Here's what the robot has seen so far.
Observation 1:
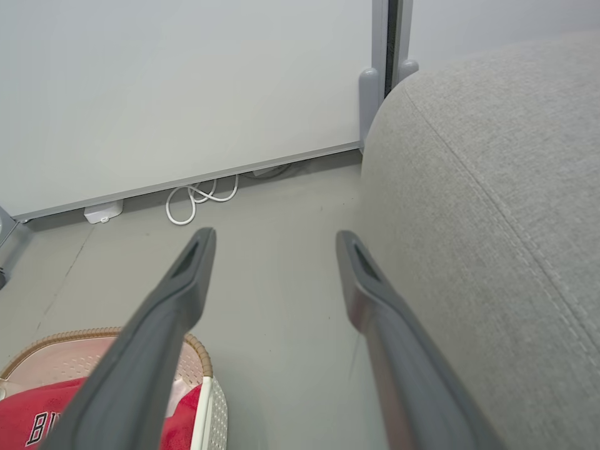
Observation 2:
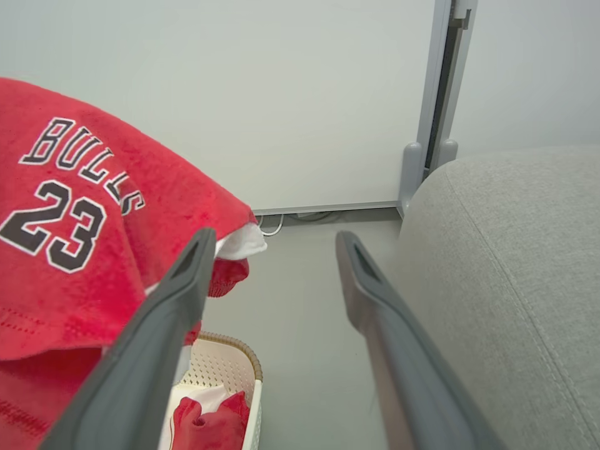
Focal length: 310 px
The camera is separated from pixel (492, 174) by 39.2 centimetres.
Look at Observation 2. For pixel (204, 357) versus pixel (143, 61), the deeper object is pixel (143, 61).
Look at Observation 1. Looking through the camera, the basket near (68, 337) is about 37.3 centimetres away.
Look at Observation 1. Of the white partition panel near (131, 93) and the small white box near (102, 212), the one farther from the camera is the small white box.
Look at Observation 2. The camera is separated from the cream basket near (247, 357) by 42.9 centimetres.
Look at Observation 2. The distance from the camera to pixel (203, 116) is 68.6 centimetres.
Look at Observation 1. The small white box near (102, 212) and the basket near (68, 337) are 49.8 centimetres apart.
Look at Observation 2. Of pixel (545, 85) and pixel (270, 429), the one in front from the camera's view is pixel (270, 429).
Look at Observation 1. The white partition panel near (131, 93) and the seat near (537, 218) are 66.7 centimetres apart.
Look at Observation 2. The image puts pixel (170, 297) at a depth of 7.4 centimetres.
